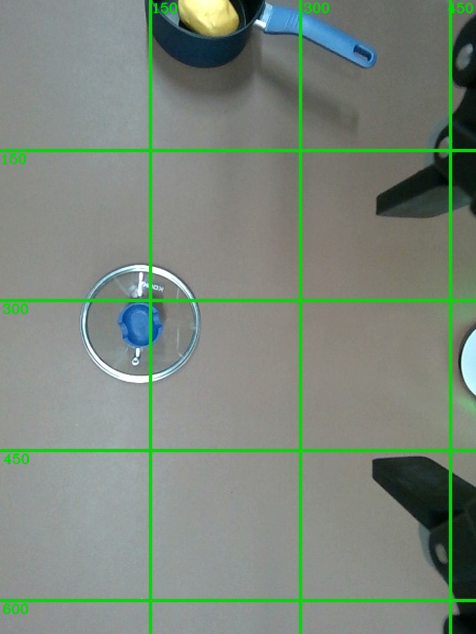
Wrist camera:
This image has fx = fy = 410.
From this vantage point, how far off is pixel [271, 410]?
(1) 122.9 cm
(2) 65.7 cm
(2) 65.7 cm

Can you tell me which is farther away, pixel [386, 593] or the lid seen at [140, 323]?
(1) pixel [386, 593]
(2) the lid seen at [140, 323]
(1) pixel [386, 593]

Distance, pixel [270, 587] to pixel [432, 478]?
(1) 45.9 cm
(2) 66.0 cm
(2) 66.0 cm

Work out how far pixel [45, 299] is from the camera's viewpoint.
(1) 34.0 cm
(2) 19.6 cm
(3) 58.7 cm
(3) 58.7 cm

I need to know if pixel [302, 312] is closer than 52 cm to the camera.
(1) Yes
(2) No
(2) No

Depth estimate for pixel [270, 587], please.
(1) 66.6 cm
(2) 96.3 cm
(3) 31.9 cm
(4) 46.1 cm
(1) 66.6 cm

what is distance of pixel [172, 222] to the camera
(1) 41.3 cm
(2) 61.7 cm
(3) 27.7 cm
(2) 61.7 cm

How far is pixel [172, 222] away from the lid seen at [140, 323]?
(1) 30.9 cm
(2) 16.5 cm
(2) 16.5 cm

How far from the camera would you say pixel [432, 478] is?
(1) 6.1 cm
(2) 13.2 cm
(2) 13.2 cm

